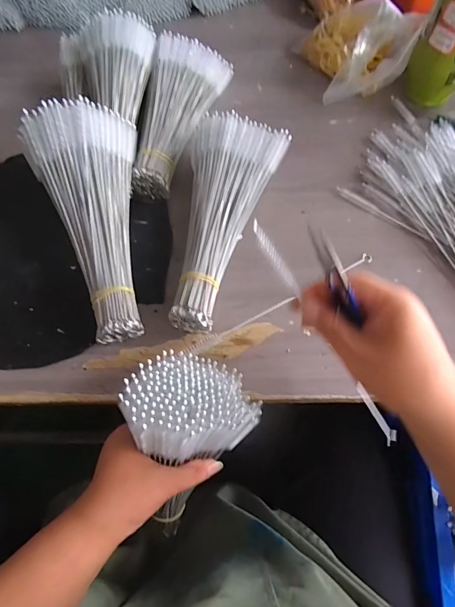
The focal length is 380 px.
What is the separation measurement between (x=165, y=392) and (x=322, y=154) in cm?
37.3

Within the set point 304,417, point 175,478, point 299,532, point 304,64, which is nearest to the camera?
point 175,478

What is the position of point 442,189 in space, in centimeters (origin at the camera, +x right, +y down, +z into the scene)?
(24.9, -13.2, 43.6)

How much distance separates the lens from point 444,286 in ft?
1.319

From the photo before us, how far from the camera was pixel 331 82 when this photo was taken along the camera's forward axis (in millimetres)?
545

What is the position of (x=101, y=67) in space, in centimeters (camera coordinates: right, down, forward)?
(-15.9, -29.8, 47.7)

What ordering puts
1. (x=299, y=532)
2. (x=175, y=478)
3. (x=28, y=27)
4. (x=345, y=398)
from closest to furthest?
(x=175, y=478) → (x=345, y=398) → (x=299, y=532) → (x=28, y=27)

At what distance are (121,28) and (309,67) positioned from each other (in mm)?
277

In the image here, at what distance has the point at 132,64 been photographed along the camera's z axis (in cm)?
48.7

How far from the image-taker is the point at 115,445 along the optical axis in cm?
33.2

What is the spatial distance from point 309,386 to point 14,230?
37.9 centimetres

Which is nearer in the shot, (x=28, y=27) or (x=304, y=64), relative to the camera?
(x=304, y=64)

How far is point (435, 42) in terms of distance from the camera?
465 millimetres

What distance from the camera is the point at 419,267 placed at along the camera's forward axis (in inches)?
16.33

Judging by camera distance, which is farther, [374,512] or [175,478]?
[374,512]

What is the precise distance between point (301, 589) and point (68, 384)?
10.87 inches

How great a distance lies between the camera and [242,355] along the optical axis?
1.233ft

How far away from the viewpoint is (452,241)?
411mm

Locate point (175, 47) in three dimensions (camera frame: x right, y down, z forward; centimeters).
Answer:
(-7.3, -35.4, 52.2)

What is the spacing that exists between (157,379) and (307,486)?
289mm

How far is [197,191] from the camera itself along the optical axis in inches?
16.37

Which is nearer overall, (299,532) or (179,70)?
(299,532)

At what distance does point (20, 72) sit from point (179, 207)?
0.395 meters
